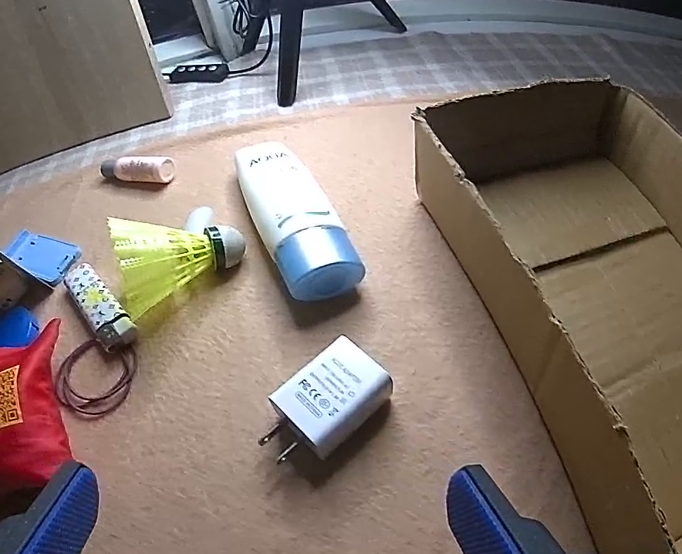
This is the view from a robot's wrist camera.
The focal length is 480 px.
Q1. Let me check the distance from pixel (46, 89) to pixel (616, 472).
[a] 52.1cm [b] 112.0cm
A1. [a]

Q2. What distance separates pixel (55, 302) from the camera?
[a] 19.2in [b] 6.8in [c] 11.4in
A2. [c]

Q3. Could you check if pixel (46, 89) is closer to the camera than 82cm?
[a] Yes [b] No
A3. [a]

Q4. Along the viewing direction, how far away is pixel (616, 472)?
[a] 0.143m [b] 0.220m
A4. [a]

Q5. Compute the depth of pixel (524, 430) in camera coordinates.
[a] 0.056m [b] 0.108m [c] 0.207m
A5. [c]

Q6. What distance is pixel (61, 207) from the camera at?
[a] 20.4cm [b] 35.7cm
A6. [b]

